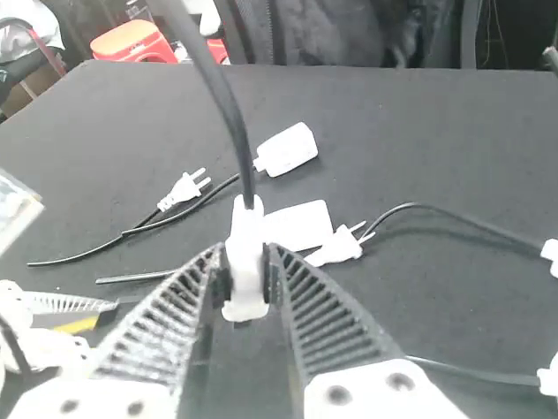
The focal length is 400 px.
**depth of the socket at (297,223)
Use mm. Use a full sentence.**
From the lens, the socket at (297,223) is about 305 millimeters away.

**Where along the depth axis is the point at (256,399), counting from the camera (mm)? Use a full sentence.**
The distance from the camera to the point at (256,399) is 231 millimeters.

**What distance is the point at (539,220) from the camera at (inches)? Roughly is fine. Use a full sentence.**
The point at (539,220) sits 10 inches from the camera.

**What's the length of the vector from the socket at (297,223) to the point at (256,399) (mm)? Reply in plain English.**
Straight-line distance, the socket at (297,223) to the point at (256,399): 125 millimeters.

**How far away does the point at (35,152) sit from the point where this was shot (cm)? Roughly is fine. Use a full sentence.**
Seen from the camera, the point at (35,152) lies at a depth of 52 centimeters.

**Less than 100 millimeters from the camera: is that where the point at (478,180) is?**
No.

